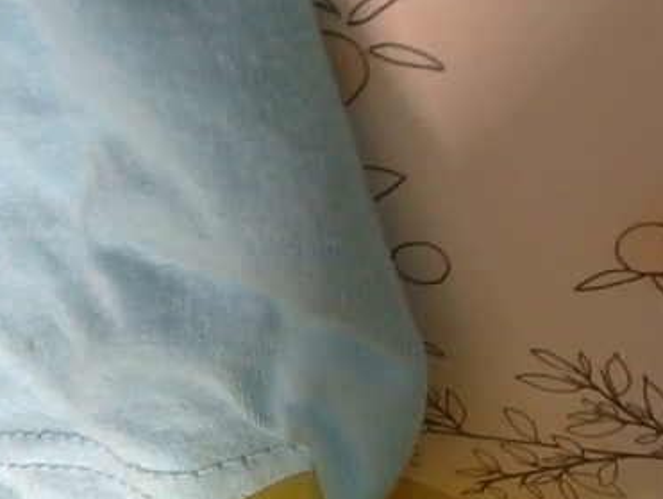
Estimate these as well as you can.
Operator: How far from the camera would you say the surface at x=467, y=496 is? (Unit: meters)
Robot: 0.092
Operator: Is the surface at x=456, y=296 less than 0.03 m from the camera?
Robot: no
Operator: Camera-to-surface at x=369, y=353 range? (Unit: meters)
Robot: 0.077
Operator: Could you estimate how far the surface at x=565, y=335 is from the camera? (Unit: meters)
Robot: 0.073
Operator: Does the gap between the lens and the surface at x=445, y=331 exceed 0.04 m?
Robot: yes
Operator: What's the z-distance of the surface at x=662, y=201 from the camera? (Unit: meters)
Robot: 0.061
Operator: please estimate depth for the surface at x=444, y=426
(Unit: meters)
Robot: 0.087
Operator: How far are the surface at x=456, y=296 and the surface at x=369, y=353 from each other? (Unit: meters)
Robot: 0.012
